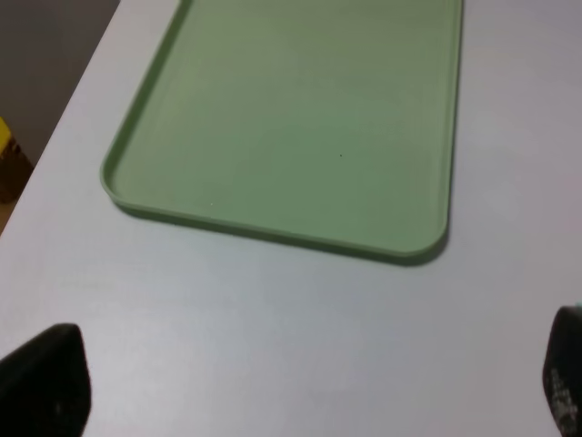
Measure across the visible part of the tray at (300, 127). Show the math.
Physical size ≈ 25.6 cm
Opposite edges: (131, 109), (453, 133)
Size in the image = √((453 − 131)² + (133 − 109)²) = 323 px
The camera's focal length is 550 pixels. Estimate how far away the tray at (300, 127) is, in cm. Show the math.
Depth = focal length × physical size ÷ size in the image = 550 × 25.6 ÷ 323 = 43.6 cm
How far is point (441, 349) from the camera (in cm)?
34.5
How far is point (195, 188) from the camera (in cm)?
40.7
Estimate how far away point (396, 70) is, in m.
0.477
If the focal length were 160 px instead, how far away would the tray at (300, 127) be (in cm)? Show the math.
Depth = focal length × physical size ÷ size in the image = 160 × 25.6 ÷ 323 = 12.7 cm
